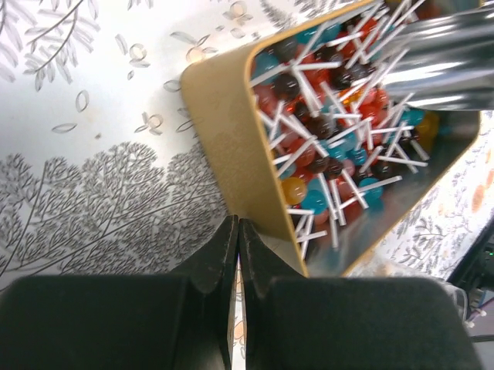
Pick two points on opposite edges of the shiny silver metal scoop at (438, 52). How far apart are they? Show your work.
True size ≈ 5.4 cm
Opposite edges: (438, 18), (438, 109)
Size in the image = 109 - 18 = 91 px
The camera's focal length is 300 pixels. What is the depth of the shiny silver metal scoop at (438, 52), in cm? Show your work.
Depth = focal length · true size / size in the image = 300 · 5.4 / 91 = 17.8 cm
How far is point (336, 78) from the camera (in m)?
0.165
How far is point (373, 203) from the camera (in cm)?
19.5
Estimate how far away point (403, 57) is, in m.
0.187
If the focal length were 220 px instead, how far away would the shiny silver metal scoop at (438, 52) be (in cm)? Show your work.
Depth = focal length · true size / size in the image = 220 · 5.4 / 91 = 13.1 cm
